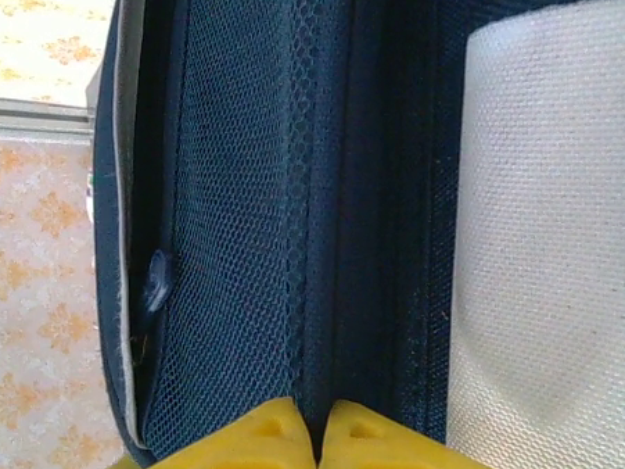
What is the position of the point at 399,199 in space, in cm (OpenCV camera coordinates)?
(1.8, -0.7, 11.1)

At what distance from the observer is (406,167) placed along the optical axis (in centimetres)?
11.1

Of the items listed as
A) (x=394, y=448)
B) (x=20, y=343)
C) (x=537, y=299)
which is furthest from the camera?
(x=20, y=343)

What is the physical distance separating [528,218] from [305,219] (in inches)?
1.56

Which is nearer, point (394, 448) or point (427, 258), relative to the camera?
point (394, 448)

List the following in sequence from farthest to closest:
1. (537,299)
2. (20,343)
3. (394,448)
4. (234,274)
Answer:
(20,343), (234,274), (537,299), (394,448)

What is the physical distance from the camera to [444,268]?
11.2 centimetres

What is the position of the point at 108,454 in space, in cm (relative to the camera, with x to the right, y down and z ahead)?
(-24.3, 26.2, 65.0)

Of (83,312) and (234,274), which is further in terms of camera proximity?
(83,312)

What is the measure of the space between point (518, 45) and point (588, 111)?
0.69 inches

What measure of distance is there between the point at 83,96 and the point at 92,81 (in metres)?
0.05

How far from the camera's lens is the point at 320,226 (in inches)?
3.54

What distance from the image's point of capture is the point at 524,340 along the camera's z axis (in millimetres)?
96

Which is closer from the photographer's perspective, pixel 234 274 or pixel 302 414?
pixel 302 414

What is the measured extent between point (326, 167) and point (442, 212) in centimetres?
3.3

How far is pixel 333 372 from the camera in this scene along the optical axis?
0.300 ft

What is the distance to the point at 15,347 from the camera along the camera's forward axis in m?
0.62

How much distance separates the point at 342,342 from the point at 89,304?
654 millimetres

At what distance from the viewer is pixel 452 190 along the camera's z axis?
0.11 m

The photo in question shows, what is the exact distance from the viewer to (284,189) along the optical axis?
3.75 inches

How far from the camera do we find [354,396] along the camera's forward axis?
98mm

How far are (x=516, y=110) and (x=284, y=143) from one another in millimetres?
42

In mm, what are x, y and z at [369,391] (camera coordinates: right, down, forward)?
(11, 30, 104)
